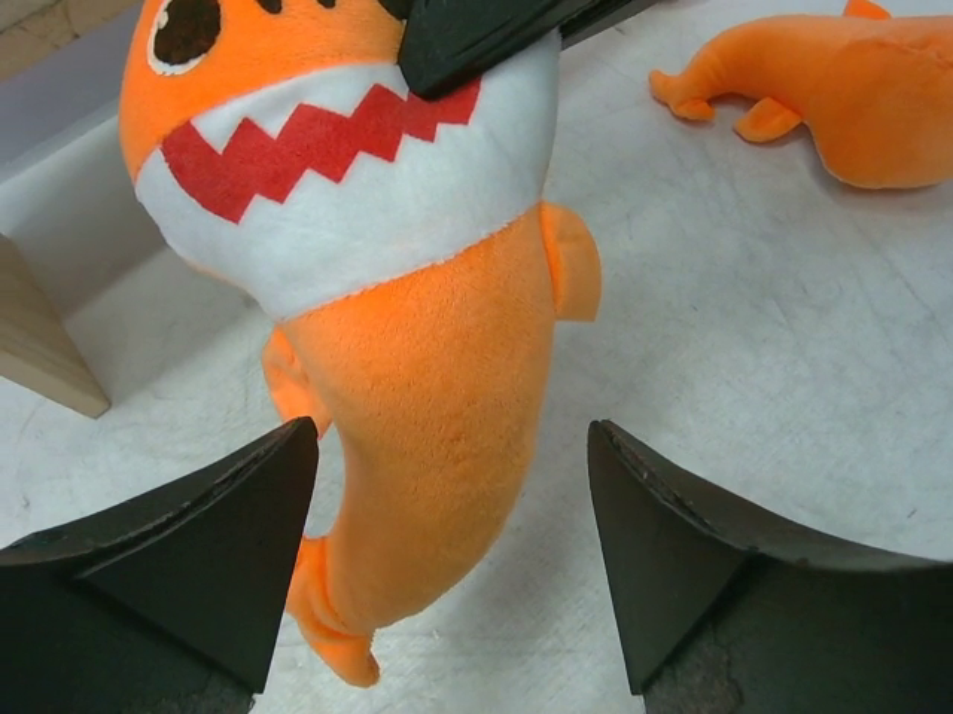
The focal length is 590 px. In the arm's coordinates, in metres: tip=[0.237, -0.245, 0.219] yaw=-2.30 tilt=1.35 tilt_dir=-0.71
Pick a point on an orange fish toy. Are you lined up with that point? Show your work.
Orange fish toy: pixel (381, 219)
Where the gripper would land if lowered straight down: (453, 430)
Error right in the image: about -0.013 m
Error up in the image: about 0.037 m
Image right, in the arm's axes = (cos(yaw), sin(yaw)) = (cos(-2.30), sin(-2.30)) = (-0.666, -0.746)
Image up, in the arm's axes = (-sin(yaw), cos(yaw)) = (0.746, -0.666)
Move = error right * image right + error up * image up = -0.013 * (-0.666, -0.746) + 0.037 * (0.746, -0.666) = (0.036, -0.015) m
New position = tip + move = (0.237, -0.245) + (0.036, -0.015) = (0.273, -0.260) m
Distance to move = sqrt(0.036^2 + (-0.015)^2) = 0.039 m
Lined up (within 0.02 m)? 0.039 >= 0.02, so no
